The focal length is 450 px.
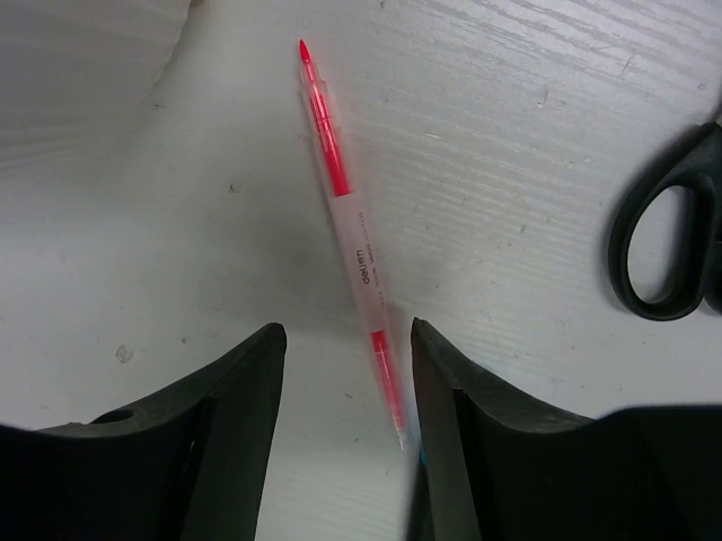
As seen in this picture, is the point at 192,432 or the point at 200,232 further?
the point at 200,232

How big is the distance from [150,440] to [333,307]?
0.105 m

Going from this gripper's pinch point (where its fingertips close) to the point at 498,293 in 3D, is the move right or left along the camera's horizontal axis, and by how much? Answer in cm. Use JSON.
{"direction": "right", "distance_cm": 5.2}

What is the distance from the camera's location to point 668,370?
0.163 m

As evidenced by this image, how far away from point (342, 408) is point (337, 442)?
17 mm

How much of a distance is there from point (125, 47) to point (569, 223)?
13.2 cm

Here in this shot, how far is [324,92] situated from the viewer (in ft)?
0.438

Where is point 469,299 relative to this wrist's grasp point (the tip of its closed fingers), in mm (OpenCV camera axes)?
(43, -10, 8)

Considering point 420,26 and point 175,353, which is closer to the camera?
point 420,26

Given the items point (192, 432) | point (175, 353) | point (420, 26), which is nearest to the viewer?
point (192, 432)

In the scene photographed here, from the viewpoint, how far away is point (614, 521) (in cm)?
3.4

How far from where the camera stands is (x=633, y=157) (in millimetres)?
137

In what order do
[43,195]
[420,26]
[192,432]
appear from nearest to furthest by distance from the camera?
1. [192,432]
2. [420,26]
3. [43,195]

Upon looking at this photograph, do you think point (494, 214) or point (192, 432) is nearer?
point (192, 432)

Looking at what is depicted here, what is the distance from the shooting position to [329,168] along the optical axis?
140 mm

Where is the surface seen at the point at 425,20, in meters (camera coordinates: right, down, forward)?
(0.018, -0.072, 0.126)

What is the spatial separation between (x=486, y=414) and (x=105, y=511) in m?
0.055

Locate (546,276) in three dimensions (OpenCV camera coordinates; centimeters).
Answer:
(6.3, 0.1, 15.2)

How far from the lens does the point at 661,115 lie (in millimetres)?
132

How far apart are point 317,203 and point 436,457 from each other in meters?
0.086

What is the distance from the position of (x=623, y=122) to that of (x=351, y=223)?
8.9 centimetres

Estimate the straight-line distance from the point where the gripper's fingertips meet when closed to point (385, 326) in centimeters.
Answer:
1.8

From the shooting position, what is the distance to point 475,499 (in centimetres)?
6.4

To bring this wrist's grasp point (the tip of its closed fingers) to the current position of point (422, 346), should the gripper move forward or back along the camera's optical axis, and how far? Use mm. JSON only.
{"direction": "back", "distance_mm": 31}

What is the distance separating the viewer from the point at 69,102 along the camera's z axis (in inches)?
3.42

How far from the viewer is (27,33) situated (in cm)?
6.6

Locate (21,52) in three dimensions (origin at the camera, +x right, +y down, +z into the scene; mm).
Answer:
(-52, -34, 67)
